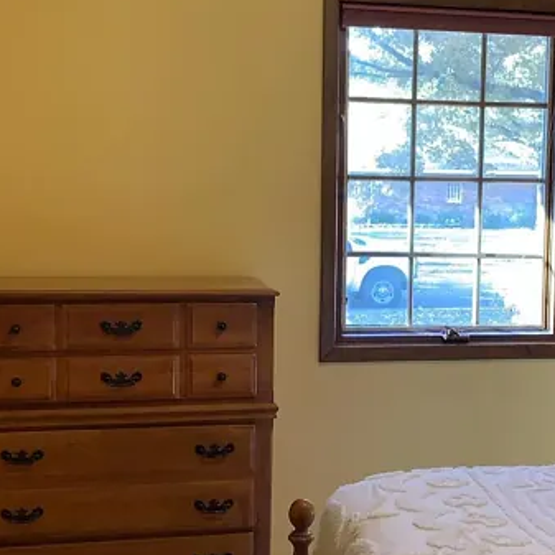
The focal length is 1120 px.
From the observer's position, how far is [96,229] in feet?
12.0

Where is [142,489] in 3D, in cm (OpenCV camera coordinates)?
(-38, 61, 327)

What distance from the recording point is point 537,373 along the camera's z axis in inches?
154

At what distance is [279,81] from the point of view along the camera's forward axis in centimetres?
372

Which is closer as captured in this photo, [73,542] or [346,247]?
[73,542]

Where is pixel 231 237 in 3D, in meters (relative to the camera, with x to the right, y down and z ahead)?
(-0.15, -0.13, 3.73)

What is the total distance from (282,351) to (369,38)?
3.62ft

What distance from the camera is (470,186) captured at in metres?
3.91

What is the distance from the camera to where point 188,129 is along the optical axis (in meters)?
3.69

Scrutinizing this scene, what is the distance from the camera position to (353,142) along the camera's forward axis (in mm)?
3852

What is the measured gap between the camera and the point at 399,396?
12.6 ft

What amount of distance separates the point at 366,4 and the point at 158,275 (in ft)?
3.68

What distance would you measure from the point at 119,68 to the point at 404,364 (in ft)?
4.45

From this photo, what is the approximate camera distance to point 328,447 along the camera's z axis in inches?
151

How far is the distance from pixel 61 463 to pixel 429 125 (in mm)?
1674

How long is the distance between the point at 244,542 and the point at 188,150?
1.26 m

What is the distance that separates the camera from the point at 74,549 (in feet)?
10.6

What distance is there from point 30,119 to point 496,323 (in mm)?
1722

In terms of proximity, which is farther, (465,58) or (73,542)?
(465,58)

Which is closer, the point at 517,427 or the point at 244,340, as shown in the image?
the point at 244,340

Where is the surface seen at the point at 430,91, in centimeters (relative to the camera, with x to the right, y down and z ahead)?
(53, -64, 387)
